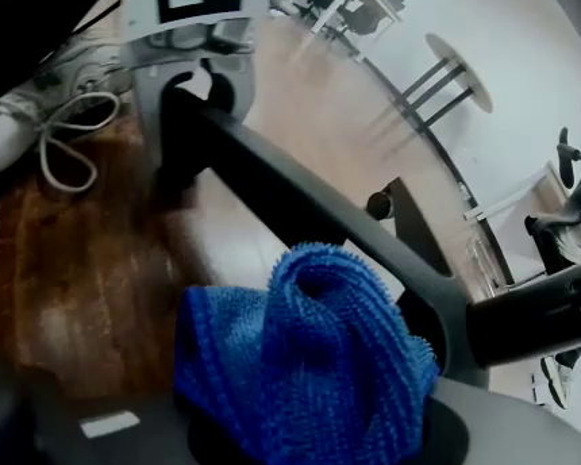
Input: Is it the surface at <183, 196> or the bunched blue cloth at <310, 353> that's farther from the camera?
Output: surface at <183, 196>
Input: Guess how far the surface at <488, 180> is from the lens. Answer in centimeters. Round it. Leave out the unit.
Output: 151
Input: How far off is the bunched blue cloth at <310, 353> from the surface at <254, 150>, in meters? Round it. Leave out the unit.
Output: 0.12
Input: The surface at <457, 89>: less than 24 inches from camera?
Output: No
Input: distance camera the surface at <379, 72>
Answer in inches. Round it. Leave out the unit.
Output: 82
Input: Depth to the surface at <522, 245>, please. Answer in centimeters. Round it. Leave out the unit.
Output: 126
